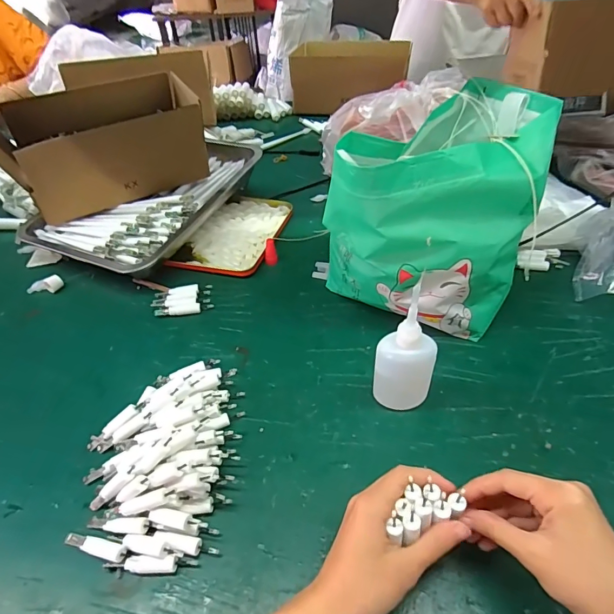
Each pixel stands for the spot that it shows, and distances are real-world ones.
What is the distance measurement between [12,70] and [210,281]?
1.186 metres

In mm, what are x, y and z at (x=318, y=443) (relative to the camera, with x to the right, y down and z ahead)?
(12, 137, 422)

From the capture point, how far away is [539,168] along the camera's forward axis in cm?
41.5

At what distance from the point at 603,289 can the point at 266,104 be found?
0.904 meters

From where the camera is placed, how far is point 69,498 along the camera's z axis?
1.297 feet

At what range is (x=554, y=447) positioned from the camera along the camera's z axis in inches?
15.86

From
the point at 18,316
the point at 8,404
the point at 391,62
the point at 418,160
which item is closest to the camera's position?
the point at 418,160

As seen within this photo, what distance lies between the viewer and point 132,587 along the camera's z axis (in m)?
0.341

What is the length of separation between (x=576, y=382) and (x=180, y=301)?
48.9 cm

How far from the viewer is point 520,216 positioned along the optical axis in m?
0.442

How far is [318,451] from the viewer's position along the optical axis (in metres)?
0.416

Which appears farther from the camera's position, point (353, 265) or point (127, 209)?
point (127, 209)

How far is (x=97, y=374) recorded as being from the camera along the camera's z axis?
0.505m

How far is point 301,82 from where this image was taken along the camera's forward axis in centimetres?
103.4

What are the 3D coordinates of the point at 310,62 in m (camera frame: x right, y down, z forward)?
(0.008, -0.583, 1.005)

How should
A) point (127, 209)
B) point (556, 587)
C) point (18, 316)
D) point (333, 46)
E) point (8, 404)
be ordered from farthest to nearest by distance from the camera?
point (333, 46) → point (127, 209) → point (18, 316) → point (8, 404) → point (556, 587)

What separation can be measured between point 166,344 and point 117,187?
29.9 centimetres

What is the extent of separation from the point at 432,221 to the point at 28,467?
0.469m

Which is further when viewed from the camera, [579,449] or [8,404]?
[8,404]

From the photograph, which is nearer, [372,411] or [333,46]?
[372,411]

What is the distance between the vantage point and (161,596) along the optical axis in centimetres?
33.5

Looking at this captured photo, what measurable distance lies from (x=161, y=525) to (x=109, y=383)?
0.640 feet

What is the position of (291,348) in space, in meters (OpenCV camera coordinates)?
(-0.020, 0.051, 0.518)
